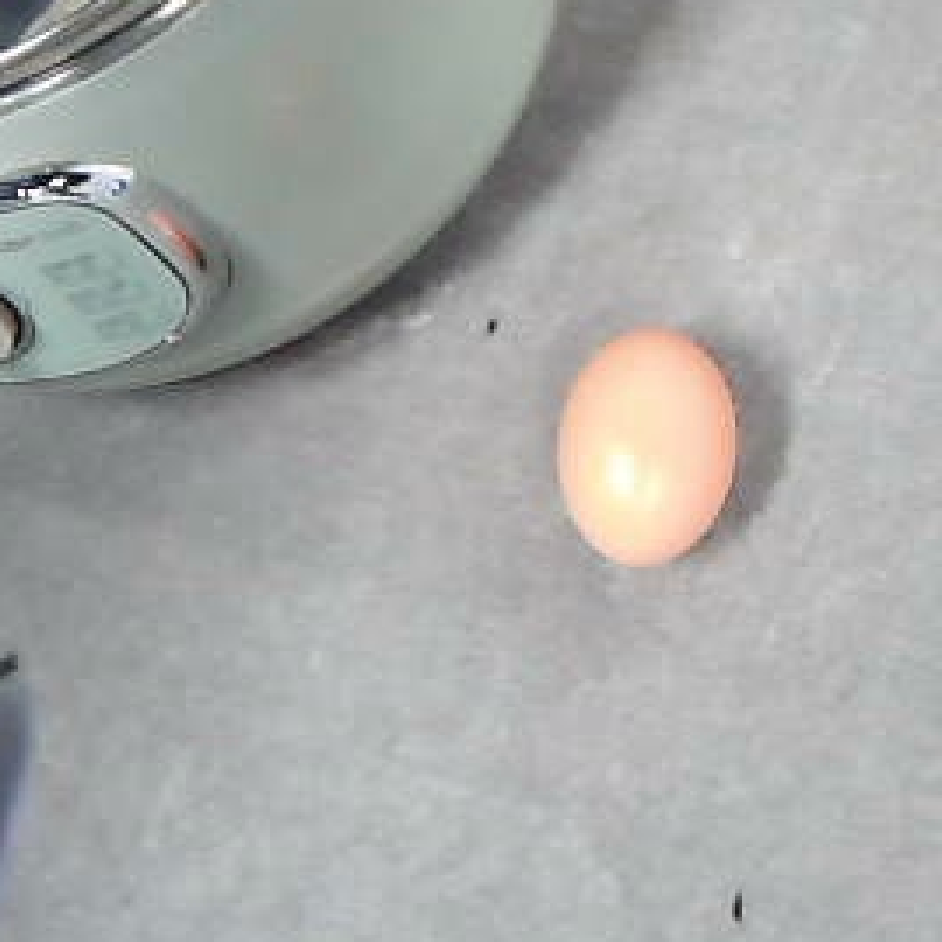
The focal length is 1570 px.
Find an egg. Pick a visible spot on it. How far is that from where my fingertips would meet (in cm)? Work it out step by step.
Where the fingertips would meet: at (604, 699), depth ≈ 13.4 cm
Egg: at (642, 449), depth ≈ 36.2 cm
Forward = object depth - fingertip depth = 36.2 - 13.4 = 22.8 cm
Right of the fingertips ≈ 0.9 cm
Down from the fingertips ≈ -1.3 cm
Distance = √(forward² + right² + down²) = √(22.8² + 0.9² + (-1.3)²) = 22.9 cm
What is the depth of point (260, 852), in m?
0.382
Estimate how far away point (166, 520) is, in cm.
42.5
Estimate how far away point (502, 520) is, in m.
0.404
